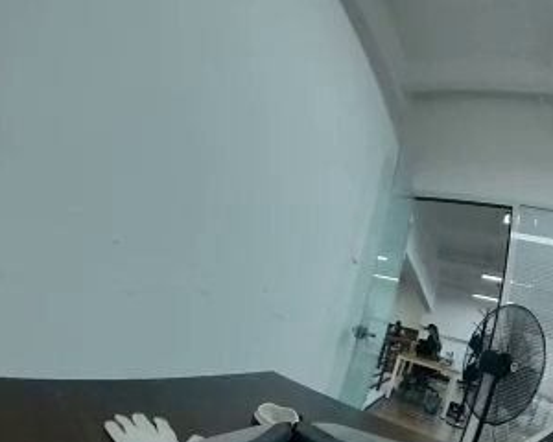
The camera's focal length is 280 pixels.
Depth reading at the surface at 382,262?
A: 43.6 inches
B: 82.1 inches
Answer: B
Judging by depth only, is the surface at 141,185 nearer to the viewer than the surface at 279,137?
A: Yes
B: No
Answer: A
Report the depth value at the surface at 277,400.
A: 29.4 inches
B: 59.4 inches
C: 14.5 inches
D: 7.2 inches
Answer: A
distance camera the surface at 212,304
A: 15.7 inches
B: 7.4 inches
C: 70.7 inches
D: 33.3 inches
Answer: D
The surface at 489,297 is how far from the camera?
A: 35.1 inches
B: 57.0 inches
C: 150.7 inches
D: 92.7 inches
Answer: D
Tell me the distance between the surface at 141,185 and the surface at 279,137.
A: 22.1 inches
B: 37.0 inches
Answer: A
